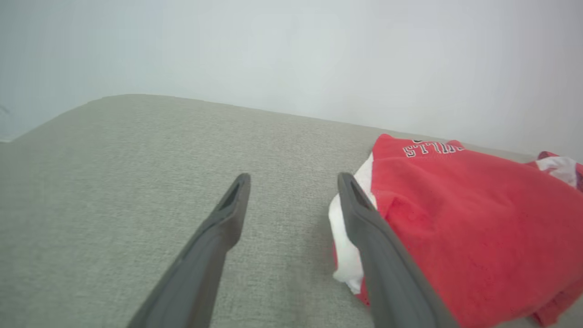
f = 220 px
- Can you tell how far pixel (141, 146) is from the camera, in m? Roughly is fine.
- The camera is 0.25 m from pixel (141, 146).
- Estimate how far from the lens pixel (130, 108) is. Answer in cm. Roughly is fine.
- Pixel (130, 108) sits about 34 cm away.
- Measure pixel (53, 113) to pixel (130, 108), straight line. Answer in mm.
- That's roughly 469 mm.
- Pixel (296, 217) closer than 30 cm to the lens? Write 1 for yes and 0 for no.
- 1
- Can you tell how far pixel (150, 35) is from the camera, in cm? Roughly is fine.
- Roughly 47 cm.
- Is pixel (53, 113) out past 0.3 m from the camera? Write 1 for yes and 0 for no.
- 1
